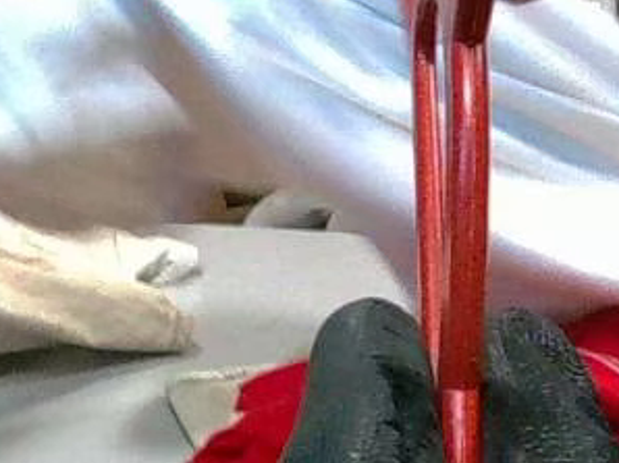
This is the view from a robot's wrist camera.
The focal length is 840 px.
Question: How far is point (601,138) from where the picture was taken in cm?
Answer: 28.8 cm

Question: Give me the depth of point (15,285). Answer in cm.
Answer: 57.1 cm

Question: For point (5,119) and point (52,366), which is farther from the camera?
Answer: point (52,366)

Question: Does the gap between the lens and point (256,67) exceed 21 cm? Write 1 for yes and 0 for no.
Answer: 1

